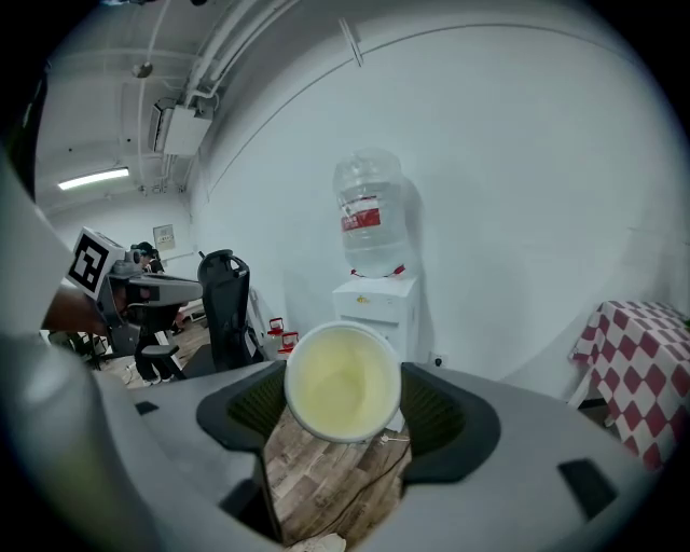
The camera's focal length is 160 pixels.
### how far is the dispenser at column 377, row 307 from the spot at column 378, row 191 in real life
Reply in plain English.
Estimated: 0.384 metres.

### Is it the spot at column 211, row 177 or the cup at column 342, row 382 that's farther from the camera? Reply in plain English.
I think the spot at column 211, row 177.

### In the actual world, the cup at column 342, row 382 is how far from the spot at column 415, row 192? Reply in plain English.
About 0.728 metres apart.

